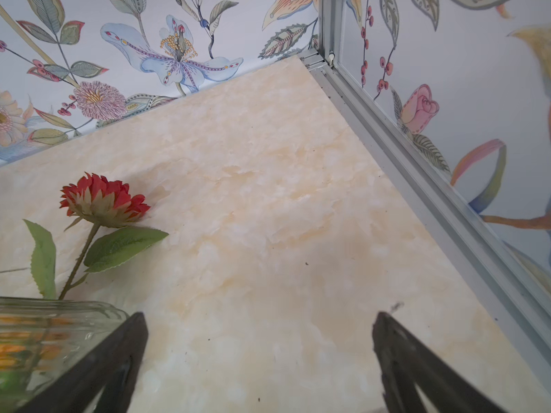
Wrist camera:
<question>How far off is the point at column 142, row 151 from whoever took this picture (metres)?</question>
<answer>~0.371 metres</answer>
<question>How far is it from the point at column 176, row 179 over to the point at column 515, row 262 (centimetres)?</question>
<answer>~39.8 centimetres</answer>
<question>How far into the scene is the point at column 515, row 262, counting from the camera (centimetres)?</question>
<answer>~24.6 centimetres</answer>
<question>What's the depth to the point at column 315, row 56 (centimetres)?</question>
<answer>~46.2 centimetres</answer>
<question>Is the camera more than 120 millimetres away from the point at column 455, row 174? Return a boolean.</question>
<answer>true</answer>
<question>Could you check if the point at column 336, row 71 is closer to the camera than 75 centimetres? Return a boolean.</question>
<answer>true</answer>
